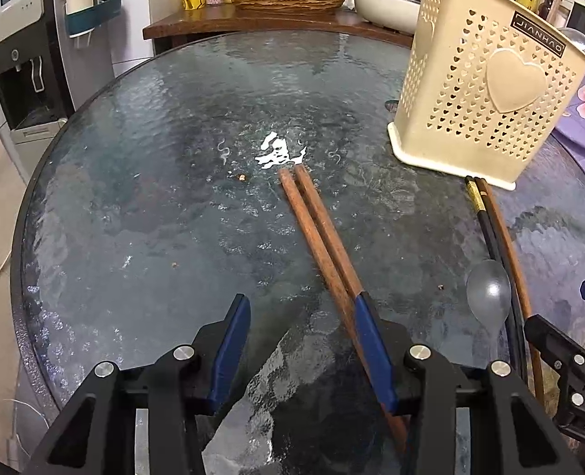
Prompt: I want to know how far point x=390, y=81 is from the camera.
Response: 32.8cm.

Prompt: From the camera, how far is point x=364, y=46?
Response: 44.3cm.

Prompt: Point x=442, y=305 and point x=253, y=80: which one is nearer to the camera?
Response: Point x=442, y=305.

Prompt: Where along the depth axis is point x=348, y=384, counting from the camera?
Response: 11.4cm.

